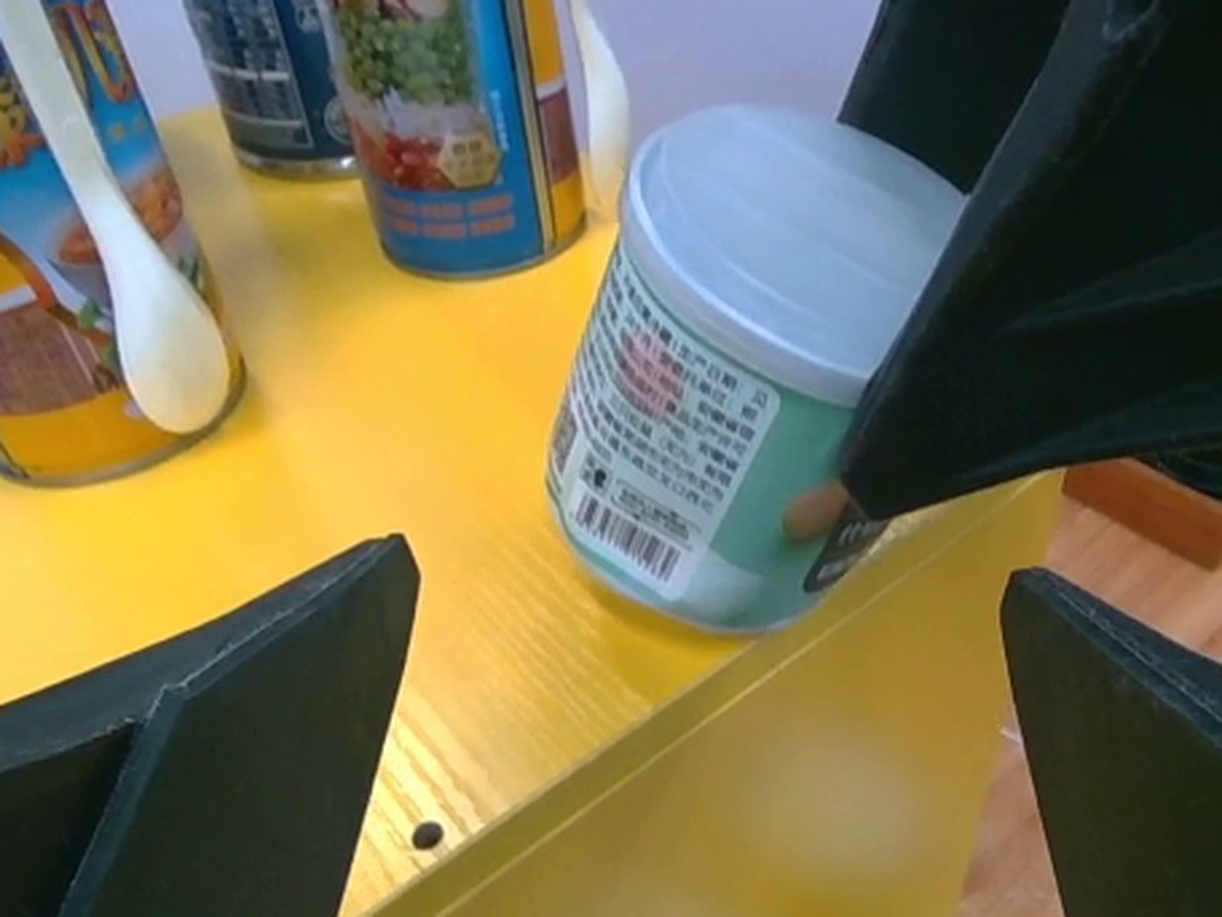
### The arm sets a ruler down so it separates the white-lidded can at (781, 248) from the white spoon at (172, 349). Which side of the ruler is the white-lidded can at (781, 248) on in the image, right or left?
Right

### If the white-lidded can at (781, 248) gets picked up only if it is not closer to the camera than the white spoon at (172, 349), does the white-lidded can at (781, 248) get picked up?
No

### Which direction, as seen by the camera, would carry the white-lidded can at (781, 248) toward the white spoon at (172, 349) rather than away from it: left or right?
Left

